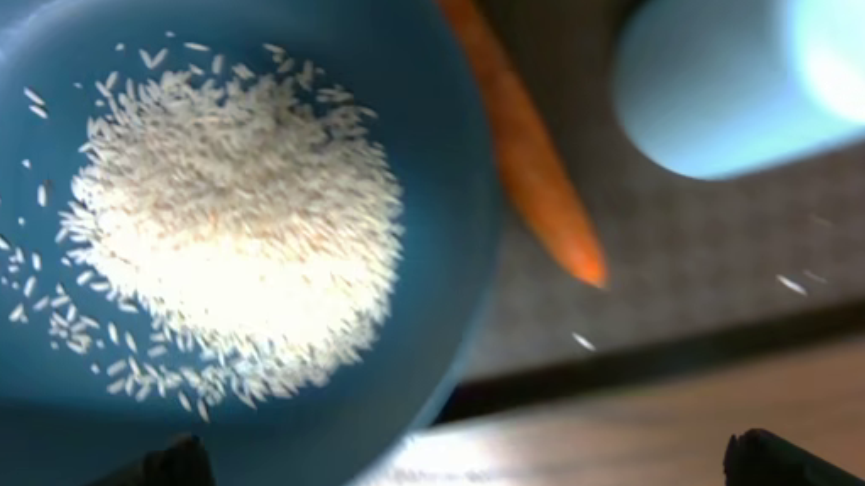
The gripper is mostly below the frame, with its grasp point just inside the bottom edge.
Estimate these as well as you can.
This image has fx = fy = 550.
How far should you strafe to line up with the dark-blue bowl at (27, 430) in metres? A rough figure will do.
=> 0.14 metres to the left
what's the forward distance to the black tray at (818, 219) from the fingertips along the tool axis
I need it in metres. A rough figure will do.
=> approximately 0.13 metres
gripper pushed 0.03 metres where it points... still short of the dark-blue bowl?
=> yes
Sideways, where's the black tray compared to the fingertips in metres? A rough figure will do.
=> 0.14 metres to the right
